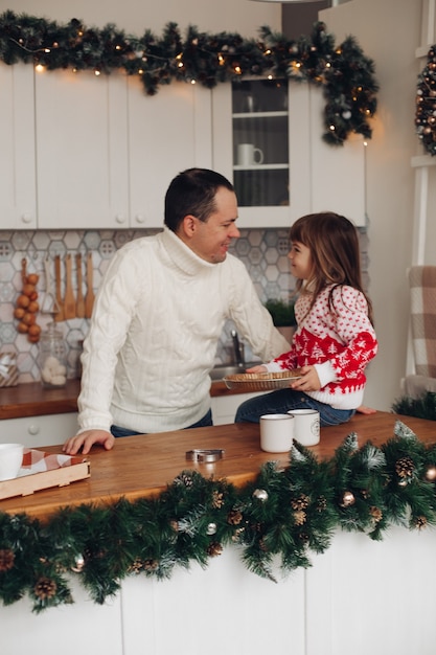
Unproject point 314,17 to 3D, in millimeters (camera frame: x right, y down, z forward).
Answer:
(464, -1495, 4203)

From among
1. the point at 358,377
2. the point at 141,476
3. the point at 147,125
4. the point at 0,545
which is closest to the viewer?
the point at 0,545

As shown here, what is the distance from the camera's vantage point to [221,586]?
1.83 metres

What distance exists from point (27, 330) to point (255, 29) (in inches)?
70.4

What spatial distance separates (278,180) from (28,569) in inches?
103

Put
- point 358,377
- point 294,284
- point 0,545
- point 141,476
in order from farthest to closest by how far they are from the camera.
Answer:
point 294,284 > point 358,377 > point 141,476 > point 0,545

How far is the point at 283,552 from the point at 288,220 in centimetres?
225

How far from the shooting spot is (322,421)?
2406mm

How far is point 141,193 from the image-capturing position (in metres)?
3.64

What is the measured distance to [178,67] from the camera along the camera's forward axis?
356 cm

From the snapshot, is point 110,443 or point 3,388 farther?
point 3,388

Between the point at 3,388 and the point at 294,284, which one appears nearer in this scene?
the point at 3,388

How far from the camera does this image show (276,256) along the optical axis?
4359mm

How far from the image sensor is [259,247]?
432 cm

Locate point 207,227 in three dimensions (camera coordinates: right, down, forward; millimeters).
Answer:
(-32, -304, 2654)

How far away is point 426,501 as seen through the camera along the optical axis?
1938 mm

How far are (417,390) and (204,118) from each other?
145 centimetres

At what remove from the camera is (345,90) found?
3760mm

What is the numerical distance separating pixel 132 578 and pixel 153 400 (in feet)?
3.64

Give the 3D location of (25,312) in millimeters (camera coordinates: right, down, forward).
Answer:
(-843, -66, 3820)

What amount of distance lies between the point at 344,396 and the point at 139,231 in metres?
1.88

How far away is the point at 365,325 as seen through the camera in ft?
7.86

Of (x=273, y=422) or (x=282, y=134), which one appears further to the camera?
(x=282, y=134)
